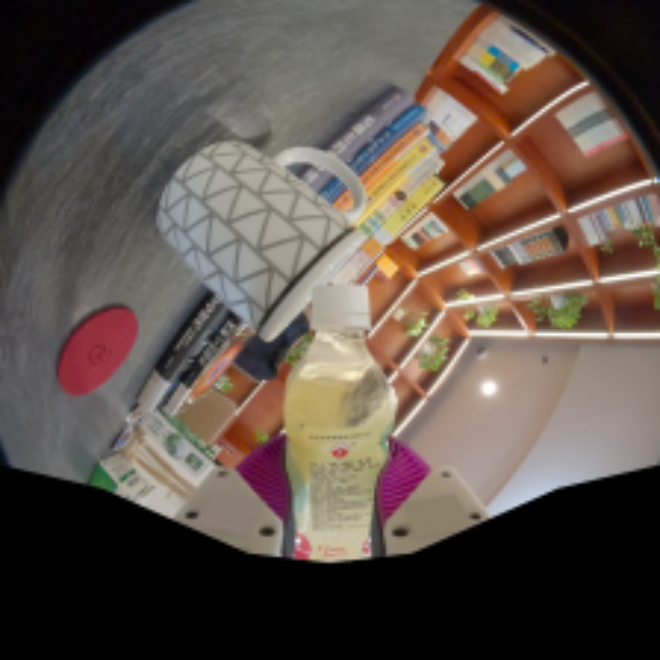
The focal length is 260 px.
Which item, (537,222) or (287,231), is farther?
(537,222)

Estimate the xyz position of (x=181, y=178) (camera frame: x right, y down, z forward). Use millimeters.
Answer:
(-72, -72, 92)

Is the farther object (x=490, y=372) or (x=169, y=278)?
(x=490, y=372)

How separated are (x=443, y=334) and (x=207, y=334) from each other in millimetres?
2642

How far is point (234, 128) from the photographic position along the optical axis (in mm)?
96

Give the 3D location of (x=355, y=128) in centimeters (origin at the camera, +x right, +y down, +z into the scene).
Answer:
(2.2, -18.6, 18.3)

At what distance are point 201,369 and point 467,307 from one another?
2.30 metres

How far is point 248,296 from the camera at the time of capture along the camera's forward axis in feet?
0.34

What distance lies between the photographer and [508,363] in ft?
6.31

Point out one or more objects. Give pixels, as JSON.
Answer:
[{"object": "bookshelves", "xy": [546, 222]}, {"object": "red disc", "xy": [98, 349]}]

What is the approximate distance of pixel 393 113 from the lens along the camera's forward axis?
0.18 m

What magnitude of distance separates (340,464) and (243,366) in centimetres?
84.6

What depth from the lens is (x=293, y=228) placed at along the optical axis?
9.7 centimetres

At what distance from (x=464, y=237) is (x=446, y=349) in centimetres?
123.5

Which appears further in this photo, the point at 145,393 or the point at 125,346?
the point at 145,393

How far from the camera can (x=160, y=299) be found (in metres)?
0.17

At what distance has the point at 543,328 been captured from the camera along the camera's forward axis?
60.10 inches

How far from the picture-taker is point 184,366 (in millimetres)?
267
